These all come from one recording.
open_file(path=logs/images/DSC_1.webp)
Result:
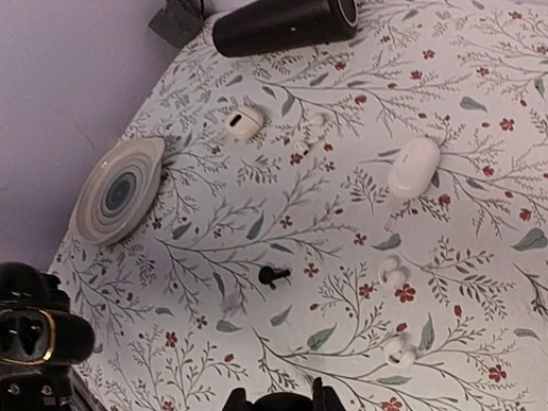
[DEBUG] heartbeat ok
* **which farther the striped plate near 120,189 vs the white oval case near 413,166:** The striped plate.
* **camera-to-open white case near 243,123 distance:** 44.9 cm.
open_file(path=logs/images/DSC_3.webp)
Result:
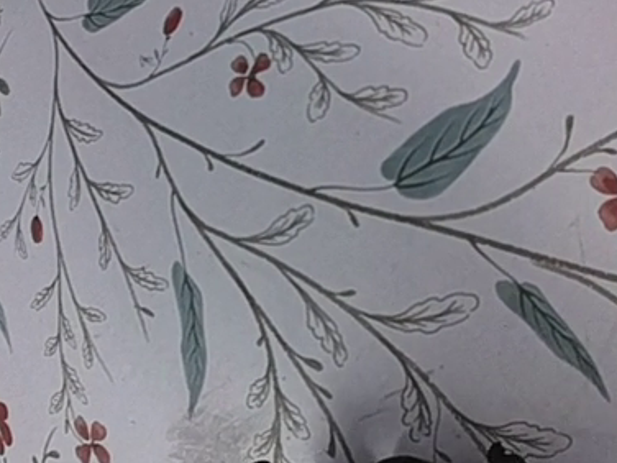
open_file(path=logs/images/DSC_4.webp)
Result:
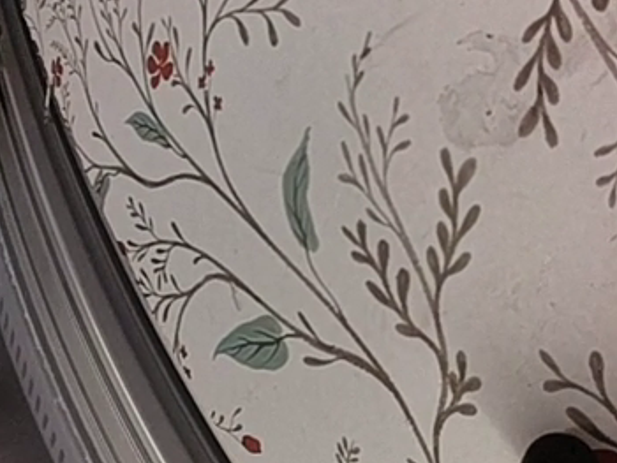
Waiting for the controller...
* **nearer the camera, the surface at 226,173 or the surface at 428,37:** The surface at 428,37.
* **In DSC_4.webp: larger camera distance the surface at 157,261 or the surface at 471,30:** The surface at 157,261.
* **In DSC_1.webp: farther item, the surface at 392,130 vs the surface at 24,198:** The surface at 24,198.
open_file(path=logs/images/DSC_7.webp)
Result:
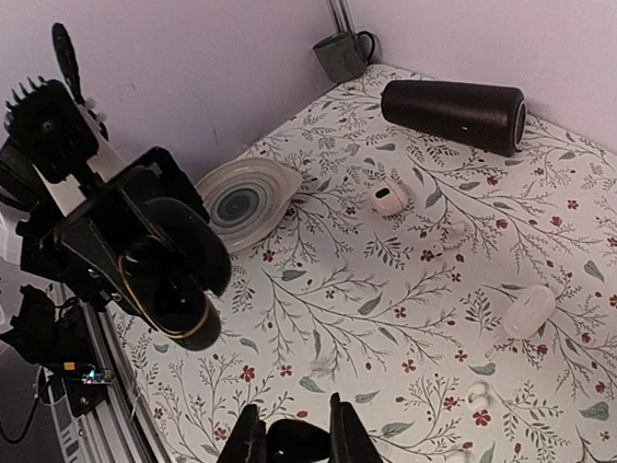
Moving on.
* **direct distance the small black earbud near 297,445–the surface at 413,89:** 53.4 cm.
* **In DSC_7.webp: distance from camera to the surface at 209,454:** 34.8 cm.
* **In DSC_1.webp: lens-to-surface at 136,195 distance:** 50.8 cm.
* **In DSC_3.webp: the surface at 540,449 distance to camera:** 9.2 cm.
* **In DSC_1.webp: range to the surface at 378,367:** 26.9 cm.
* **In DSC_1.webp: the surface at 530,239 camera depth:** 25.4 cm.
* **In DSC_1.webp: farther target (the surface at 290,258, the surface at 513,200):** The surface at 290,258.
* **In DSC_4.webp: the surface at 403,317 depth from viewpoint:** 12.6 cm.
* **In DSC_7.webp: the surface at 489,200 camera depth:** 44.7 cm.
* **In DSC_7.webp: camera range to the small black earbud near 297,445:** 8.1 cm.
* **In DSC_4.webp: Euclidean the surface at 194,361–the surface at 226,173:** 6.2 cm.
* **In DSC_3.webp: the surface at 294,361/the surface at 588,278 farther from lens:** The surface at 294,361.
